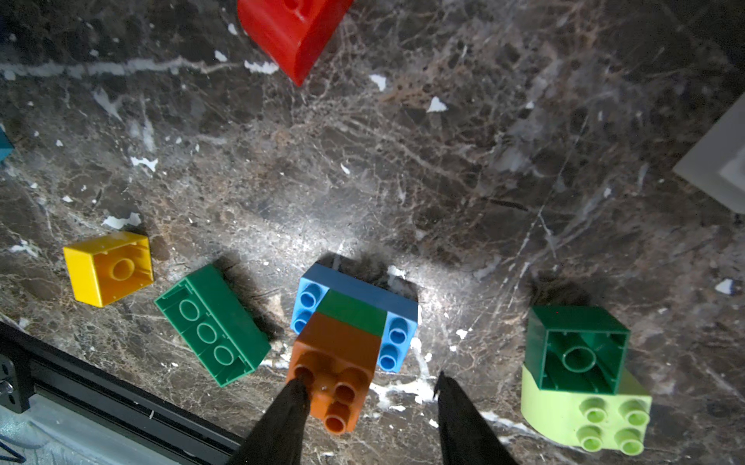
> To stop the orange brick at [335, 354] from being pushed sideways into the green square brick at [577, 350], which side of the orange brick at [335, 354] should a stopper go on, right or left, as the camera sees it?
[A] right
[B] left
[A]
> If this camera image were flipped horizontally once, which side of the green square brick at [577, 350] would the orange brick at [335, 354] be on: right or left?
[A] left
[B] right
[B]
